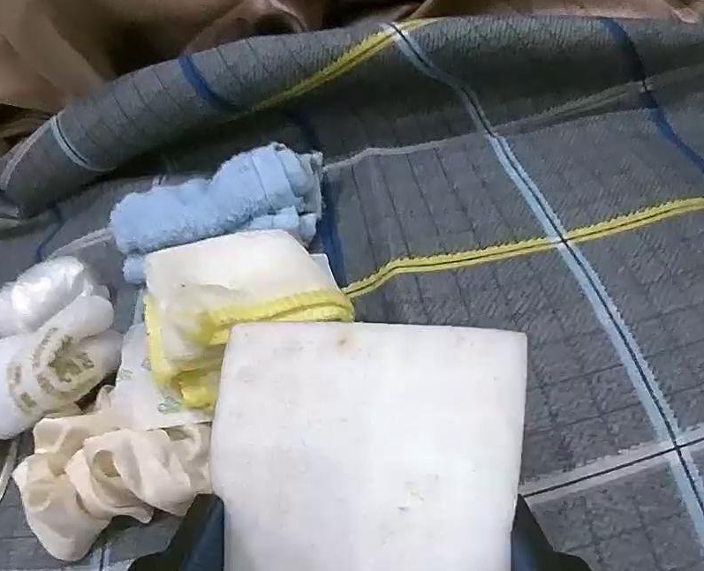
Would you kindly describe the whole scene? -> Several soft items lie in a group on a grey plaid fabric with blue, yellow and white stripes, including a fluffy blue bundle, a white folded piece with yellow edging, a crumpled cream cloth and some white plastic-looking wrapping. A flat white panel with dark parts on either side rises from the bottom edge, and shiny brown material shows along the top.
is the cream cloth at column 107, row 474 further away than 0.4 m from cam
Format: JSON -> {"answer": false}
Which is the closer of the two, the blue towel at column 222, row 191 or the yellow-trimmed cloth at column 230, row 289? Format: JSON -> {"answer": "yellow-trimmed cloth"}
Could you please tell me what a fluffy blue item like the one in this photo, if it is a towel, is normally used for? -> Drying or wiping things
Would you say the point at column 352, row 115 or the point at column 529, row 469 is farther from the camera? Format: JSON -> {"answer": "point at column 352, row 115"}
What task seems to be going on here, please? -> The gripper seems to be handling or sorting small soft items, though the exact task isn't clear.
The yellow-trimmed cloth at column 230, row 289 from the cream cloth at column 107, row 474, distance (m)? No need to be exact. Format: JSON -> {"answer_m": 0.08}
